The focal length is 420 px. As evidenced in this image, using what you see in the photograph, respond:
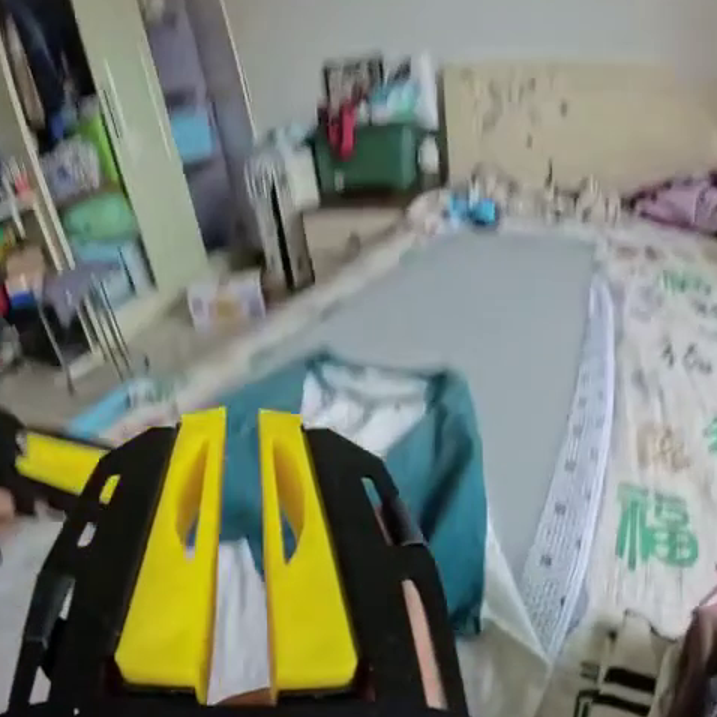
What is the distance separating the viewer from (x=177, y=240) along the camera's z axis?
2748mm

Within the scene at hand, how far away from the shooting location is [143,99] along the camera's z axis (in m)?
2.299

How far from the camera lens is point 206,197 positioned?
3.027 m

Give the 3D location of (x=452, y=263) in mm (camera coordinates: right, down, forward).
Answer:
(289, -287, 1283)

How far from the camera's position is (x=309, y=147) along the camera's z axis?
2350 mm

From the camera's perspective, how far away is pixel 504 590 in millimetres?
370

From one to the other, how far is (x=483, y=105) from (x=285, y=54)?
129.1cm

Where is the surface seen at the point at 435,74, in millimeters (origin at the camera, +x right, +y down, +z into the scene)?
(530, -1633, 2210)

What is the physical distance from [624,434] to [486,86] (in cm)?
224.2

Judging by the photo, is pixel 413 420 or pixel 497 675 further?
pixel 413 420

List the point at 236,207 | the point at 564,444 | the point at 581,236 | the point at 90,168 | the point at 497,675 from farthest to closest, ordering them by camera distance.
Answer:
1. the point at 236,207
2. the point at 90,168
3. the point at 581,236
4. the point at 564,444
5. the point at 497,675

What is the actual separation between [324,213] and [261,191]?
1.520 feet

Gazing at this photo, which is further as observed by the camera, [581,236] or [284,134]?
[284,134]

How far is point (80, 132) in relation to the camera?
2105 mm

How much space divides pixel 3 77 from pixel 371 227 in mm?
2241

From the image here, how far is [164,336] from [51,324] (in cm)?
69.9

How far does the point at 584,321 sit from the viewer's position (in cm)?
88.6

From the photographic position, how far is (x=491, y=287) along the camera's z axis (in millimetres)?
1087

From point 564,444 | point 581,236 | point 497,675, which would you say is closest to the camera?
point 497,675

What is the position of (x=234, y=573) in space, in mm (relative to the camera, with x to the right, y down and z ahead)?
(-123, 226, 391)

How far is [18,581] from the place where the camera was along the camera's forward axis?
0.350 metres

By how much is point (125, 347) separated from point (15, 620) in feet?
7.318

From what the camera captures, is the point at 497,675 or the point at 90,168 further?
the point at 90,168
